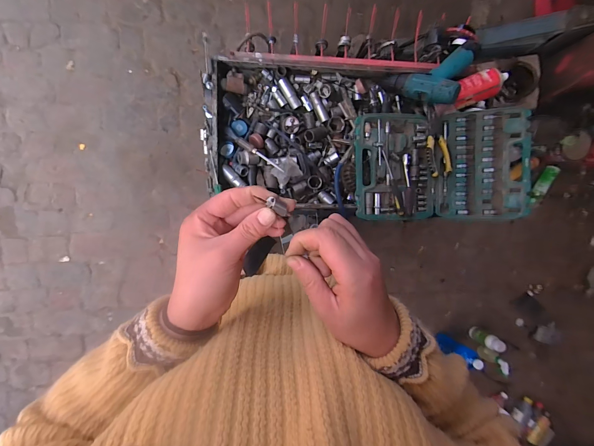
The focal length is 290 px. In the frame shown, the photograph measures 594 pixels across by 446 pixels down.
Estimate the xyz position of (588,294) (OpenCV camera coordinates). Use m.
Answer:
(1.421, 0.350, 1.405)

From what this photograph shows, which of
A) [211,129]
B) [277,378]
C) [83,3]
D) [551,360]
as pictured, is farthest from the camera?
[551,360]

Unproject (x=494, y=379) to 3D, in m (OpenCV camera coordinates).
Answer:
(1.129, 0.896, 1.644)

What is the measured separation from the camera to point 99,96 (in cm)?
129.9

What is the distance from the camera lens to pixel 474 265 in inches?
55.36

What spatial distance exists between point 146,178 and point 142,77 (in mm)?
449

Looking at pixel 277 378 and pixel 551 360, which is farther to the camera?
pixel 551 360

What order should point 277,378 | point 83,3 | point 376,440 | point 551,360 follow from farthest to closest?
point 551,360 > point 83,3 > point 277,378 > point 376,440

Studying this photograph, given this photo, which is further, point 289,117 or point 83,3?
point 83,3

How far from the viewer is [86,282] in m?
1.396

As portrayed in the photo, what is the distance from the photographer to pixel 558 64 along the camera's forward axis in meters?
1.163

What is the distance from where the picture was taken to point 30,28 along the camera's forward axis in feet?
4.115

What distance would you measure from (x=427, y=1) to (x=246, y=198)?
1574mm

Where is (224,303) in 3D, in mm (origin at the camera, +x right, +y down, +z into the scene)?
(-66, 73, 262)

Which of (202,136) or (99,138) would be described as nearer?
(202,136)

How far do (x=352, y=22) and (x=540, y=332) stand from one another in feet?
5.910

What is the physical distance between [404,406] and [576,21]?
155.0cm

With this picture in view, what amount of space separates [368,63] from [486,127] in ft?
0.988

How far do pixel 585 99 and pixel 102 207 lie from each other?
213.6 cm

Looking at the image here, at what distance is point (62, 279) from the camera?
53.14 inches

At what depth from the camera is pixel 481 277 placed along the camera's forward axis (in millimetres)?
1456

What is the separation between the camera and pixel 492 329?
1.541 meters

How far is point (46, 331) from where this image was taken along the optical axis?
139.1 cm
